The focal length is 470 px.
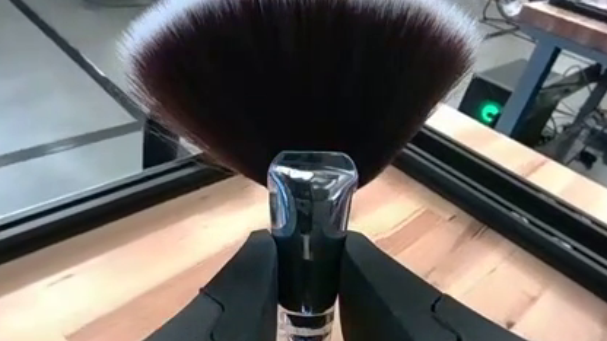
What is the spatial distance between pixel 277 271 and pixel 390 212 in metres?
0.32

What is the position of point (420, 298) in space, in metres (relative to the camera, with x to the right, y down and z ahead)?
(0.018, 0.020, 0.075)

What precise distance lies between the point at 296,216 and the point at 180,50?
0.134 ft

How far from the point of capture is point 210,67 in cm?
9.5

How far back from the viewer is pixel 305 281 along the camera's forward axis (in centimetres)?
9.5

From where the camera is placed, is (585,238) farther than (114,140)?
No

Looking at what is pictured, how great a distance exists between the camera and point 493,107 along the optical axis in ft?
5.77

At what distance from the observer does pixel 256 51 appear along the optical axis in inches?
3.71

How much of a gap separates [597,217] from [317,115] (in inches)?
17.66

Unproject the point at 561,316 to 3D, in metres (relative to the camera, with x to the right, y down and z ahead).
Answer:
(0.183, 0.105, 0.347)

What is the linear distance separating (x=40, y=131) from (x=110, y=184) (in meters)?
1.62

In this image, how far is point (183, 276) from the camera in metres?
0.30

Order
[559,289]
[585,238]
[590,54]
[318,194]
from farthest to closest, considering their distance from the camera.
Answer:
[590,54]
[585,238]
[559,289]
[318,194]

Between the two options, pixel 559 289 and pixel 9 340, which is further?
pixel 559 289

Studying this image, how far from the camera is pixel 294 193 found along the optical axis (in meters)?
0.09

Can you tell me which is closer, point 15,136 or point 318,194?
point 318,194

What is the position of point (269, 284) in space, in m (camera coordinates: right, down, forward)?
(-0.006, 0.019, 0.078)

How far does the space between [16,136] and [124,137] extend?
0.38 meters

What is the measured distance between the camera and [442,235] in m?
0.40

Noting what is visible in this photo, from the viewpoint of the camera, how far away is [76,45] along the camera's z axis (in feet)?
7.74

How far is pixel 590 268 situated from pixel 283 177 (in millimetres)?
369

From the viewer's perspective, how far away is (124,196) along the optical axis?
1.090ft

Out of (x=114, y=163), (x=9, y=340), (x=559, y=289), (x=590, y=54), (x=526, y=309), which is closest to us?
(x=9, y=340)
